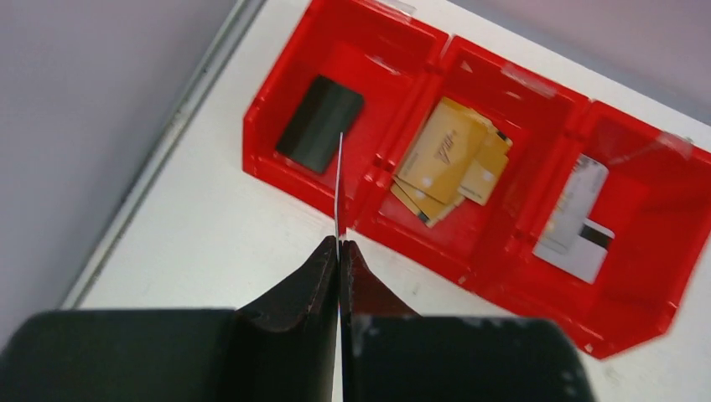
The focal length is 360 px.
<question>Before the grasp: does the black card near 319,124 fit within a 2 centimetres grip aperture?</question>
<answer>No</answer>
<question>Length of the black card near 319,124? Tell me briefly.</question>
<answer>Estimated 8.9 centimetres.</answer>
<question>What is the Euclidean distance between the black card near 319,124 and the silvery-grey card near 574,219? Answer in a sentence.</question>
<answer>They're about 26.1 centimetres apart.</answer>
<question>Find the distance between the silvery-grey card near 574,219 and the camera. Tell me briefly.</question>
<answer>33.7 centimetres, roughly.</answer>
